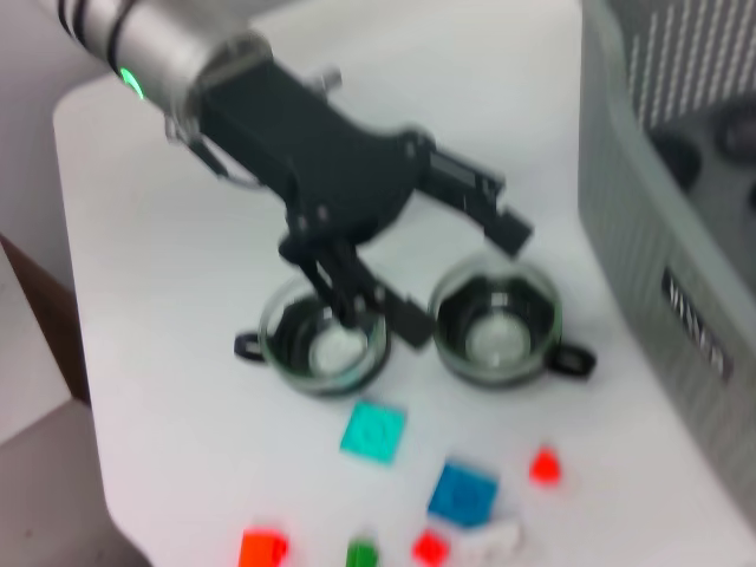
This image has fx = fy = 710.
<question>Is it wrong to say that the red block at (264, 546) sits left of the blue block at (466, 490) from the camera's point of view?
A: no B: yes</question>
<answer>A</answer>
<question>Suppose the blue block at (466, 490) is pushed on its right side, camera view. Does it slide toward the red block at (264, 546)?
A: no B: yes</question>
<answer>B</answer>
